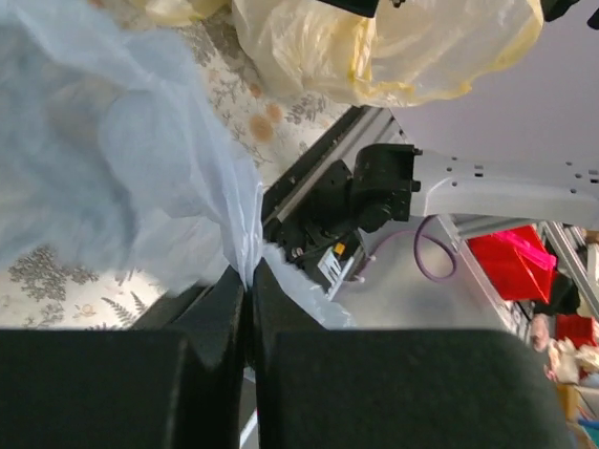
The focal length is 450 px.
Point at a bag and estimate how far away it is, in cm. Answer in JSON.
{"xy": [404, 58], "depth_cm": 60.1}
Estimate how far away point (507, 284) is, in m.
0.868
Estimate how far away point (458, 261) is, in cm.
82.3
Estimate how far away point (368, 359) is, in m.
0.033
